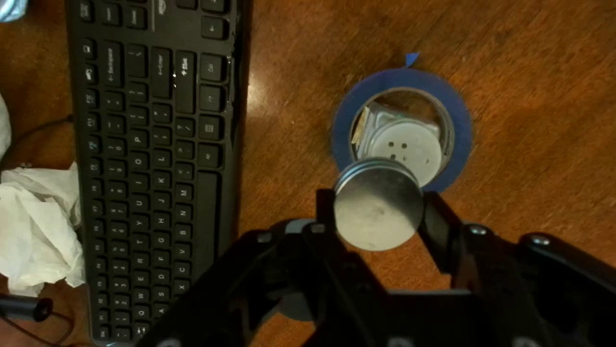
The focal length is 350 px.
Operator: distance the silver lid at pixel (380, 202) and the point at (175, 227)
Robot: 218 millimeters
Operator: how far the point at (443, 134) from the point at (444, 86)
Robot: 41 millimeters
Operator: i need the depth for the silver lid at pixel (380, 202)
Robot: 166 millimeters
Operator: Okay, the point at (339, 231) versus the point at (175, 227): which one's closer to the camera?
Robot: The point at (339, 231)
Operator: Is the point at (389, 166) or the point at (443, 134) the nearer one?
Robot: The point at (389, 166)
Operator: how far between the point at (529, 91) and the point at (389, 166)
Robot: 190 millimeters
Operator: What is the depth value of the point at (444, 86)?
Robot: 261 millimeters
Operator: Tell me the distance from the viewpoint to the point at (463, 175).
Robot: 303 millimeters
